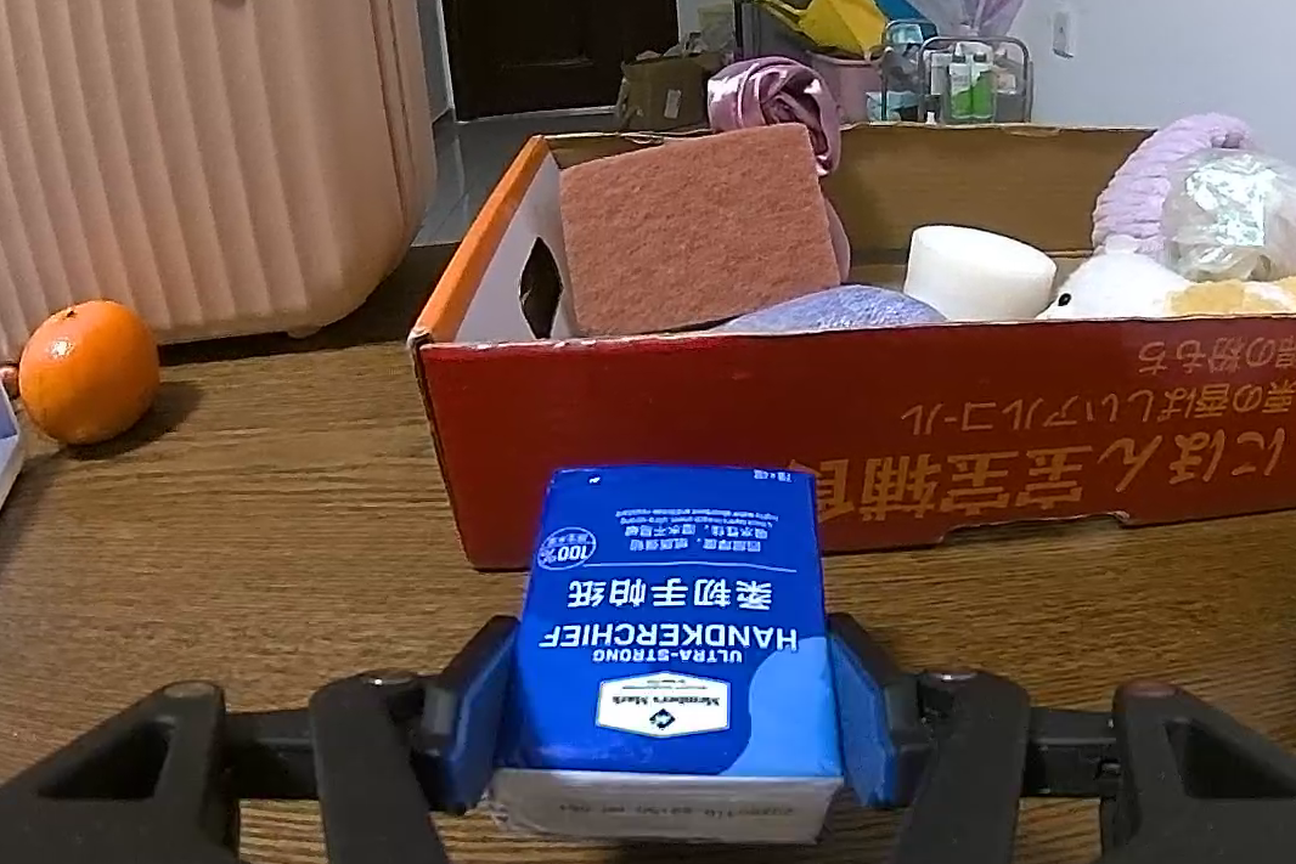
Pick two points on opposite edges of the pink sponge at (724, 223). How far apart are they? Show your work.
Real size ≈ 9.9 cm
Edge pixels: (566, 262), (824, 200)
Size in the image = √((824 - 566)² + (262 - 200)²) = 265 px
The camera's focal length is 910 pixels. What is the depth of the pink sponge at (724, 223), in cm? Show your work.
Distance from the camera = focal length × real size / size in the image = 910 × 9.9 / 265 = 34.0 cm
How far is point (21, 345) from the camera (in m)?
0.373
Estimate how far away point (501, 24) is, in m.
4.333
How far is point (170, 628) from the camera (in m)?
0.231
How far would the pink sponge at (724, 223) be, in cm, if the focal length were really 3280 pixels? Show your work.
Distance from the camera = focal length × real size / size in the image = 3280 × 9.9 / 265 = 122.5 cm
